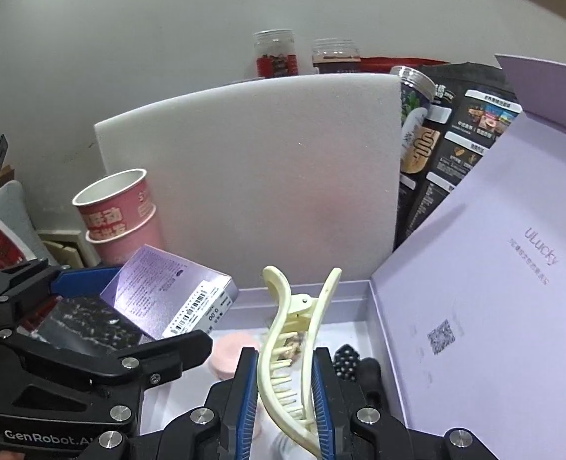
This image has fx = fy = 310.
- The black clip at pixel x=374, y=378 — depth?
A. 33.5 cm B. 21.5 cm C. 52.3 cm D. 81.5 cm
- B
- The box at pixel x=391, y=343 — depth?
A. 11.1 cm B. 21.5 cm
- B
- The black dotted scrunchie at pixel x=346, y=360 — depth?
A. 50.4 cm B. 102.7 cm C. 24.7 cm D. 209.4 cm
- C
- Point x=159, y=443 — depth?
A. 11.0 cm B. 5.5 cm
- B
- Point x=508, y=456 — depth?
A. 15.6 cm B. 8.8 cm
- B
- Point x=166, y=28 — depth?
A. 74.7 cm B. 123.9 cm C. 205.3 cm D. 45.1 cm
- D
